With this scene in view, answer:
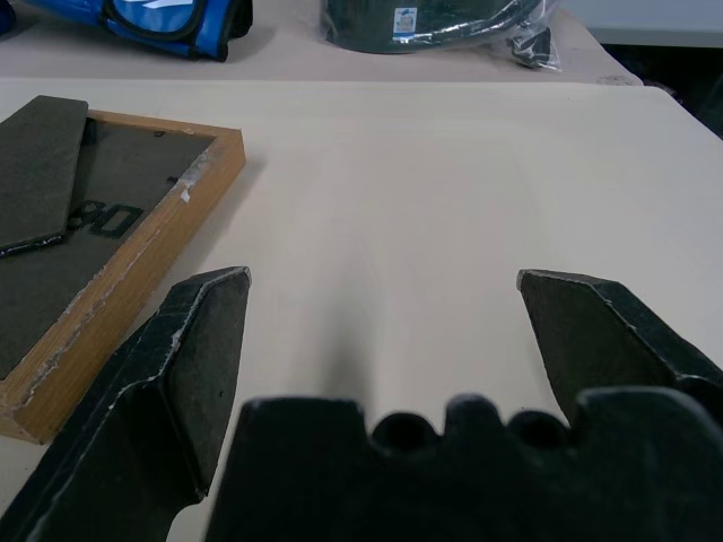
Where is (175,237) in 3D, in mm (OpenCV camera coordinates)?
(-74, -14, 183)

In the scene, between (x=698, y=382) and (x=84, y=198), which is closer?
(x=698, y=382)

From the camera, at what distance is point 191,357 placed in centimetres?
6.6

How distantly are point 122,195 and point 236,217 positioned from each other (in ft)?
0.16

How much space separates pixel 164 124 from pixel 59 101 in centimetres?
6.6

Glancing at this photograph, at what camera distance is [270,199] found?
21.5 cm

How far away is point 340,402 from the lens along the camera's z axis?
5.6cm

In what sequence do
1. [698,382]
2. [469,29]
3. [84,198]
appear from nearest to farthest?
1. [698,382]
2. [84,198]
3. [469,29]

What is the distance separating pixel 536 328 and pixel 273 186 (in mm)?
159

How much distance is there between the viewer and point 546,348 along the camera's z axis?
0.302 ft

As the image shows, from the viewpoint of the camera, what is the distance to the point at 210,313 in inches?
2.93

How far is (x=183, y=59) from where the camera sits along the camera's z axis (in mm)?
345

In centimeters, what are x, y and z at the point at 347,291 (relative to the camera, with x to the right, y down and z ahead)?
(-0.3, 0.8, 17.1)

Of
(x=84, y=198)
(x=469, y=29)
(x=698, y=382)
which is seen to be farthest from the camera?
(x=469, y=29)

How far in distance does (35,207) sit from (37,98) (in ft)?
0.35

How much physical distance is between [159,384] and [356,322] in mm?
106

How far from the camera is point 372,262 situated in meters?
0.18

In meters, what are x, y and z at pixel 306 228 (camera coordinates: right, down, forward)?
(-0.022, -0.019, 0.200)

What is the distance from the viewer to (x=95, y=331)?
143mm

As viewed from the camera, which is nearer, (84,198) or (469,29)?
(84,198)

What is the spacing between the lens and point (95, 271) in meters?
0.15

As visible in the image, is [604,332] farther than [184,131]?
No

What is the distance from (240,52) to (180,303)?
0.34m
